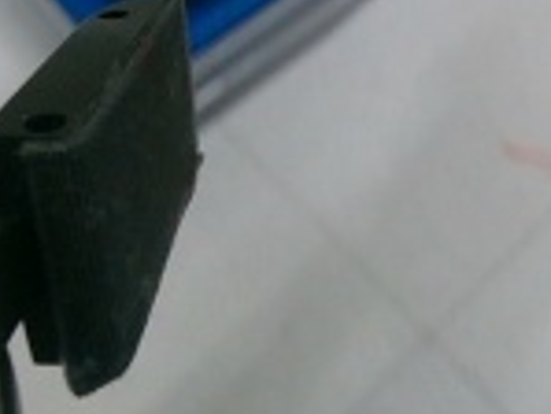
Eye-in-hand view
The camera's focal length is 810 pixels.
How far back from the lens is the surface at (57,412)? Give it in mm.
Roughly 144 mm from the viewpoint.
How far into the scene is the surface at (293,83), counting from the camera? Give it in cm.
Looks like 16.5 cm.
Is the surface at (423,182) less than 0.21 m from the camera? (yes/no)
Yes
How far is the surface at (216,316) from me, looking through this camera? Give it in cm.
I'd estimate 14.8 cm.
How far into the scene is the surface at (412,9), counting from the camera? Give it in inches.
The surface at (412,9) sits about 6.7 in away.
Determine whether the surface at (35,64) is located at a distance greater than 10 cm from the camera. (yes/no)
Yes
